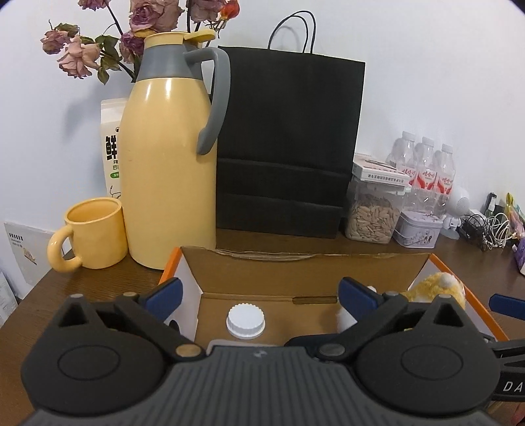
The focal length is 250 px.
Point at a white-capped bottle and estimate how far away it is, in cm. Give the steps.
Location: (245, 320)
Opposite edges: (225, 321), (265, 321)
Size in pixels = 265 − 225 = 40 px
Physical size ≈ 4.0 cm
Depth = focal length × physical size / size in pixels = 250 × 4.0 / 40 = 25.0 cm
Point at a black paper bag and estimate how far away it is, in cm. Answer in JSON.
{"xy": [285, 144], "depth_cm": 39.6}
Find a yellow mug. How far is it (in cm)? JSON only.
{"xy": [92, 236], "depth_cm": 27.3}
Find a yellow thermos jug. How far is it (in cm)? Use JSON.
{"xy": [167, 170], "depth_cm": 26.7}
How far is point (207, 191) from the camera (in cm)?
31.5
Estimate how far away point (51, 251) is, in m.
0.226
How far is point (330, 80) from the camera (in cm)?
34.3
